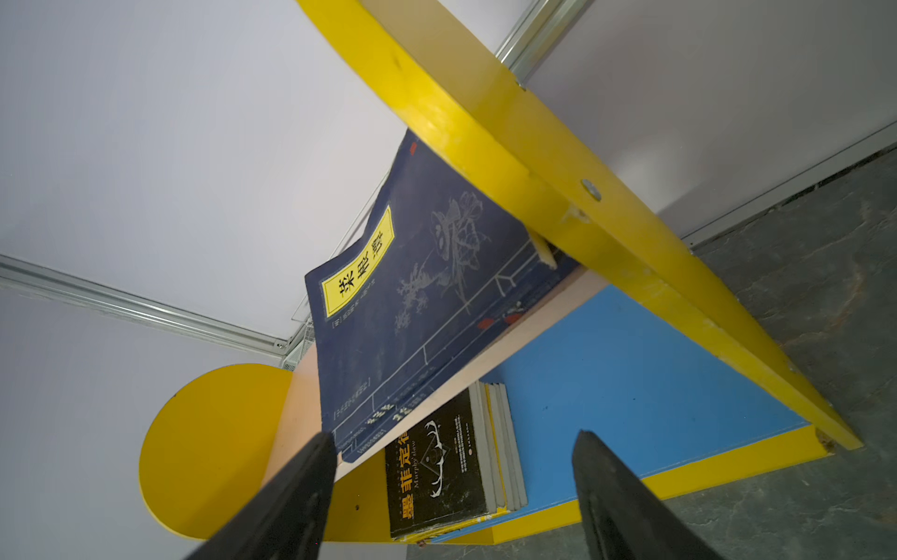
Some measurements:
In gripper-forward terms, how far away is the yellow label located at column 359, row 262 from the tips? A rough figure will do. Approx. 5 inches
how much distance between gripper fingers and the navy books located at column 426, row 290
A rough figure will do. Approx. 3 inches
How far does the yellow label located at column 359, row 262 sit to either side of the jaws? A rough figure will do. Left 2 inches
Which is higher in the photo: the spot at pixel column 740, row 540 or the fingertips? The fingertips
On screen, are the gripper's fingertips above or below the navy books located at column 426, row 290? Below
